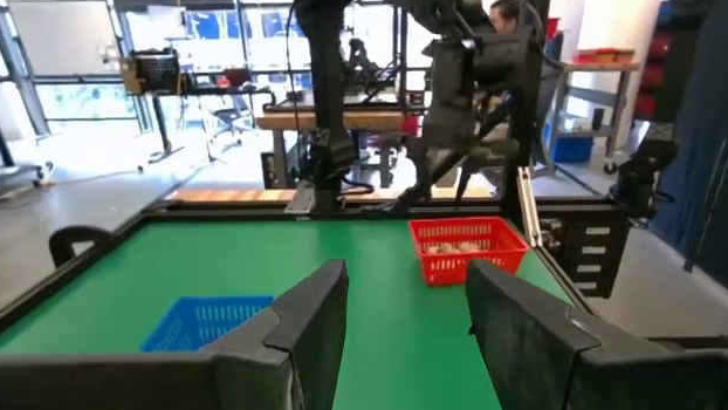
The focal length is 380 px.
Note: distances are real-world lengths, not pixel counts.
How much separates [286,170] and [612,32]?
11.054 ft

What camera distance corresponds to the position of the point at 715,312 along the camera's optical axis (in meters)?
1.660

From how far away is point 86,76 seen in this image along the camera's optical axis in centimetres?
395.3

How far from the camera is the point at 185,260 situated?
0.621m

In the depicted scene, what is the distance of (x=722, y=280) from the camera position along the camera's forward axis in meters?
1.812

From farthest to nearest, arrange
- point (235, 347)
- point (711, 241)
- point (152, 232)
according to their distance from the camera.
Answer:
point (711, 241), point (152, 232), point (235, 347)

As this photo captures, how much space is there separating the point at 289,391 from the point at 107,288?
0.617m

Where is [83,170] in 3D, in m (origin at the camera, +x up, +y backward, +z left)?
(0.330, -3.657, 2.691)

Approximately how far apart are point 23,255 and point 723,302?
3.695 m

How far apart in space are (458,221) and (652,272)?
78.69 inches

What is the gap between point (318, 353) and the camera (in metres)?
0.075

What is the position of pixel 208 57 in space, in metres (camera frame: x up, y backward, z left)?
(1.503, -3.910, 1.588)

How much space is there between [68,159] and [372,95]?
11.221 ft

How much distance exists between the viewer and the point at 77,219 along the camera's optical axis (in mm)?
2687

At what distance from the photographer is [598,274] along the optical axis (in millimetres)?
767

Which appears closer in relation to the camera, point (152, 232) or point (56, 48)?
point (152, 232)

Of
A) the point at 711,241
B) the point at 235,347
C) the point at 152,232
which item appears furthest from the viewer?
the point at 711,241

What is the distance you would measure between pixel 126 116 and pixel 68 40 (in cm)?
86.1

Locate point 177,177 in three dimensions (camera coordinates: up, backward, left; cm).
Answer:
(25.0, -348.0, 170.3)

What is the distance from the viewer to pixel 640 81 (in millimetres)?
3560

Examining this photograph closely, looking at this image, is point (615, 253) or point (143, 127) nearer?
point (615, 253)

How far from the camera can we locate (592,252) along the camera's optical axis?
0.752 meters
